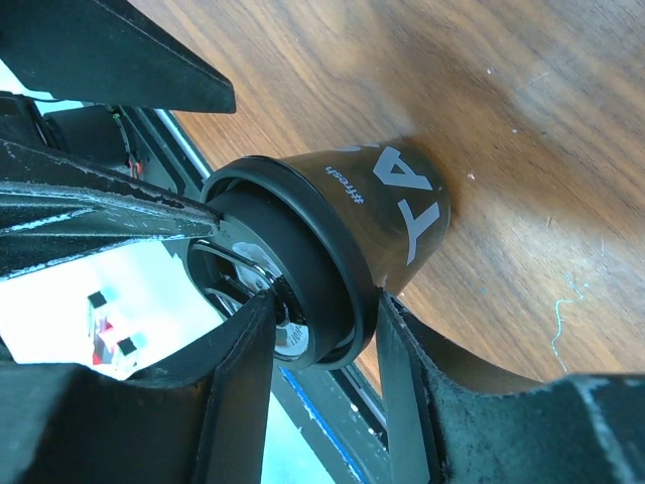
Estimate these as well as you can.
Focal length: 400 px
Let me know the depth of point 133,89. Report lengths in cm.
13.3

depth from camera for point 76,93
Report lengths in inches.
5.4

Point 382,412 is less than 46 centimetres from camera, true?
yes

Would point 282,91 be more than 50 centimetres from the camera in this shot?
no

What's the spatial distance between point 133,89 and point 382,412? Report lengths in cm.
28.7

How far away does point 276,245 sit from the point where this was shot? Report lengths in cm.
12.4

